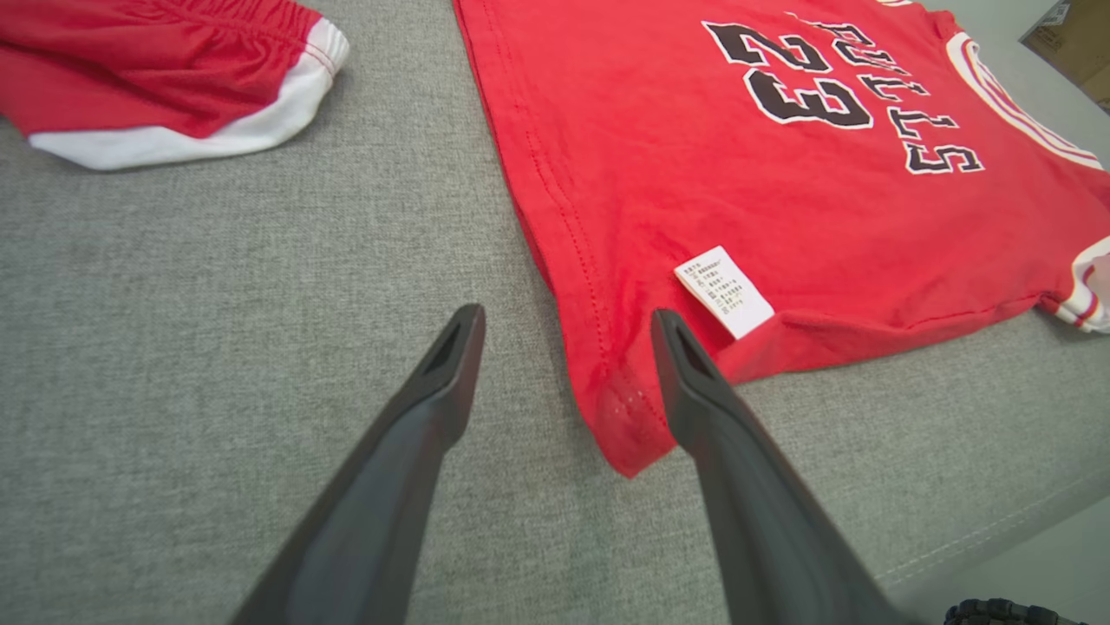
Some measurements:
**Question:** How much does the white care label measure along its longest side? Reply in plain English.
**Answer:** My estimate is 1.1 inches.

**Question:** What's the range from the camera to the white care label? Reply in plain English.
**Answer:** Approximately 5.4 inches.

